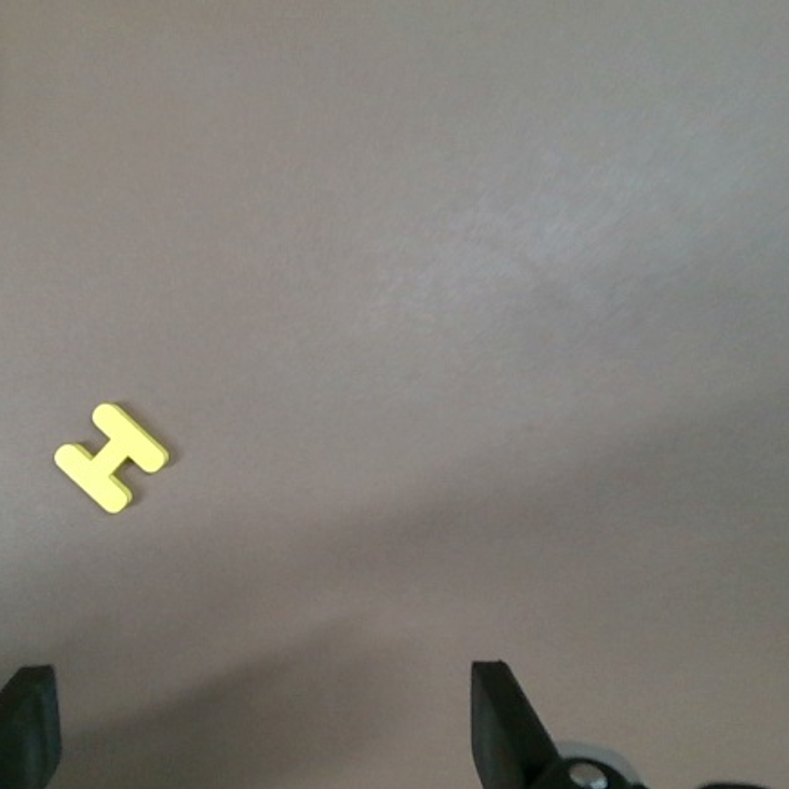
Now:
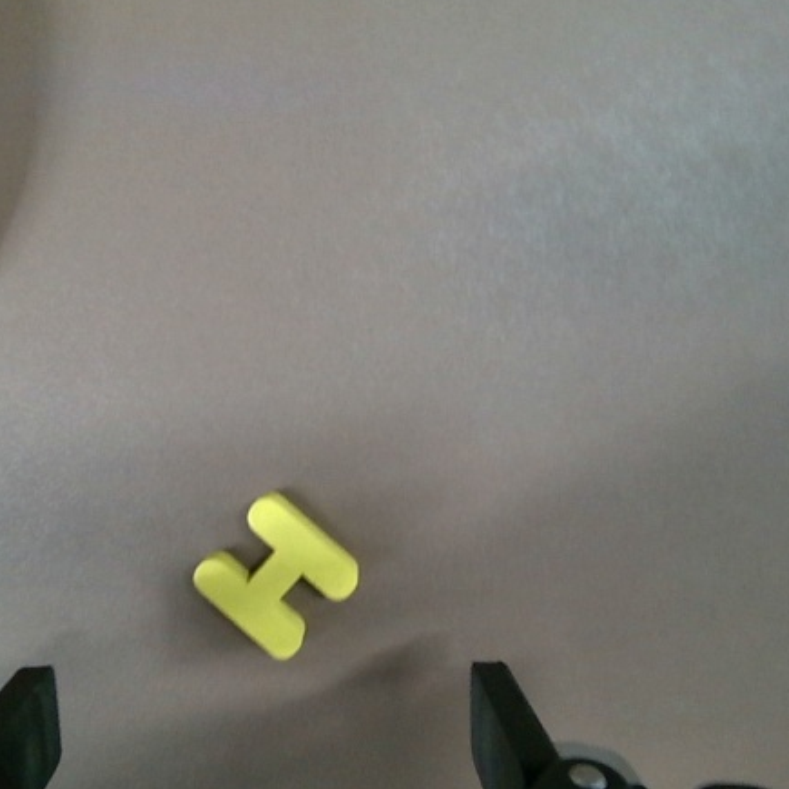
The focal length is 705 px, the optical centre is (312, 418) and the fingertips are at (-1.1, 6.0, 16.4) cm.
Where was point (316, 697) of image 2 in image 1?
[137, 543]
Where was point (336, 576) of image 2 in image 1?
[151, 457]
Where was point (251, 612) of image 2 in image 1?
[92, 481]
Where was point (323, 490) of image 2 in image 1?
[151, 404]
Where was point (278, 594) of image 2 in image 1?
[111, 469]
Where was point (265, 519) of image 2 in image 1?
[104, 417]
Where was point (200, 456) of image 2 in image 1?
[66, 378]
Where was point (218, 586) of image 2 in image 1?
[71, 464]
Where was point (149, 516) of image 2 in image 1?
[28, 417]
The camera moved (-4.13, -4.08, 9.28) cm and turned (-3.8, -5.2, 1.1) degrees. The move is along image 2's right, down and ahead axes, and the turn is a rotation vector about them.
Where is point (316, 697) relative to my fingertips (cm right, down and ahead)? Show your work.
Same point in image 1: (137, 543)
Lens distortion: small
With the camera's turn undone = (137, 543) rotated by (3.8, 5.2, -1.1) degrees = (207, 496)
Parallax in y = 496 - 697 = -201 px
Pixels from centre = 496 - 418 = 78 px
Depth = (focal length * move down - pixels from centre * move ahead) / parallax = (705 * (-4.08) - 78 * 9.28) / (-201) = (-2876.4 - 723.84) / (-201) = -3600.24 / (-201) = 17.9 cm
Right of the camera = (x - centre x) * depth / focal length = (316 - 312) * 17.9 / 705 = 0.1 cm
Down from the camera = (y - centre y) * depth / focal length = (697 - 418) * 17.9 / 705 = 7.1 cm
Offset = (right, down, depth) - fingertips = (0.1, 7.1, 17.9) - (-1.1, 6.0, 16.4) = (1.2, 1.1, 1.5) cm
Between the fingers? maybe
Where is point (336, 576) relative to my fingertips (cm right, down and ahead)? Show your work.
Same point in image 1: (151, 457)
Lens distortion: small
With the camera's turn undone = (151, 457) rotated by (3.8, 5.2, -1.1) degrees = (218, 412)
Parallax in y = 412 - 576 = -164 px
Pixels from centre = 412 - 418 = -6 px
Depth = (focal length * move down - pixels from centre * move ahead) / parallax = (705 * (-4.08) - (-6) * 9.28) / (-164) = (-2876.4 - (-55.68)) / (-164) = -2820.72 / (-164) = 17.2 cm
Right of the camera = (x - centre x) * depth / focal length = (336 - 312) * 17.2 / 705 = 0.6 cm
Down from the camera = (y - centre y) * depth / focal length = (576 - 418) * 17.2 / 705 = 3.9 cm
Offset = (right, down, depth) - fingertips = (0.6, 3.9, 17.2) - (-1.1, 6.0, 16.4) = (1.7, -2.1, 0.8) cm
Between the fingers? no
